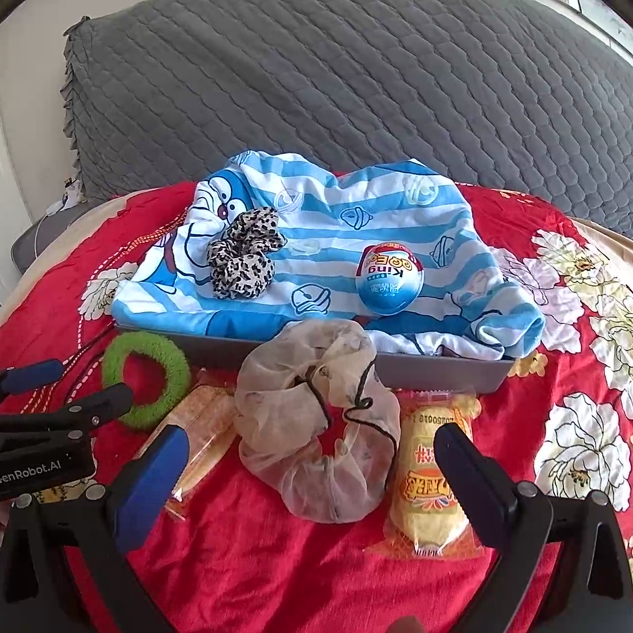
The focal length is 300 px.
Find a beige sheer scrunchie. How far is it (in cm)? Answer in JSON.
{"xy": [277, 404], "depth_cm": 13.6}
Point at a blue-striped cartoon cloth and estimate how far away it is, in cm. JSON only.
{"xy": [341, 229], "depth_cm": 32.6}
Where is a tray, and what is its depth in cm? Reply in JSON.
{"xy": [438, 370], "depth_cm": 17.1}
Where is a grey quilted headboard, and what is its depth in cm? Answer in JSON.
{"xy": [365, 98], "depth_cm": 41.2}
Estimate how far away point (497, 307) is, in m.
0.162
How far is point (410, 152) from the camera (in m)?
0.468
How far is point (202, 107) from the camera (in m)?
0.440
